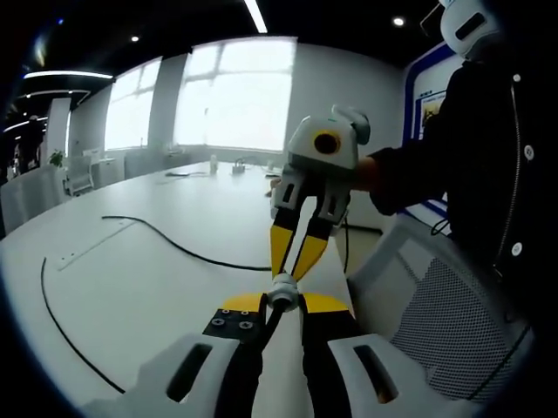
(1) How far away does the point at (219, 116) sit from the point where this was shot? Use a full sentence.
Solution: The point at (219, 116) is at a depth of 223.6 centimetres.
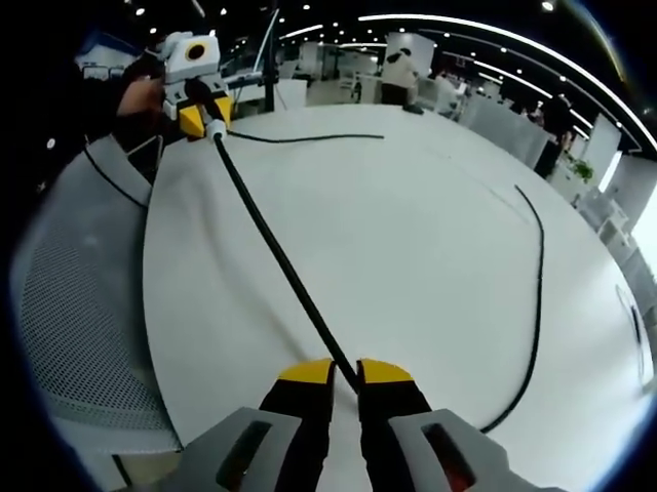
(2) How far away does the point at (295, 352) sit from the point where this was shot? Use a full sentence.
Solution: The point at (295, 352) is at a depth of 14.6 centimetres.
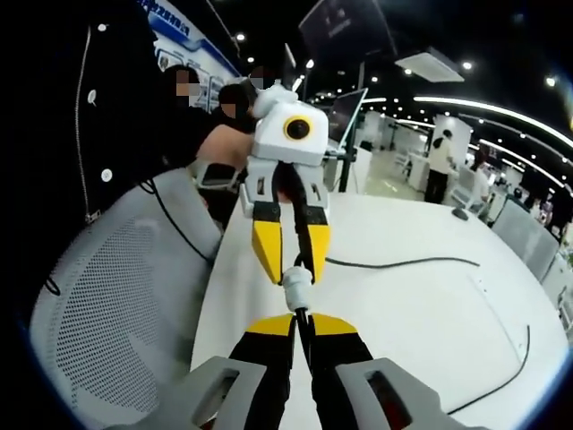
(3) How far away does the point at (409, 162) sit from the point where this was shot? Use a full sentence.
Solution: The point at (409, 162) is at a depth of 364.7 centimetres.
